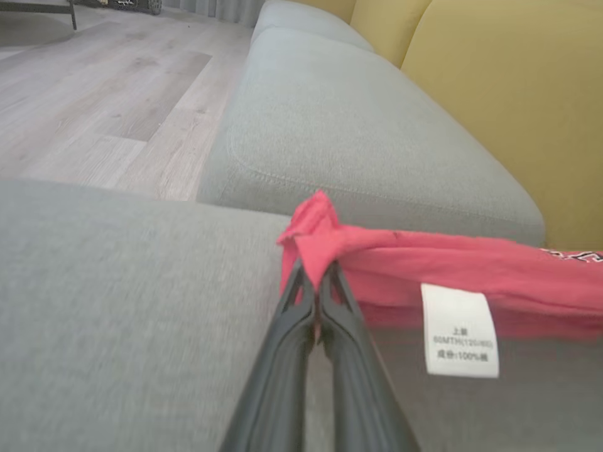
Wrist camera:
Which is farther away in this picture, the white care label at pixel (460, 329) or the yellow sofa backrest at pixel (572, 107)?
The farther one is the yellow sofa backrest.
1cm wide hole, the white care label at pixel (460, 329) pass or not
No
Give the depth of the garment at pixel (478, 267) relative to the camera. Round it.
Its depth is about 5in.
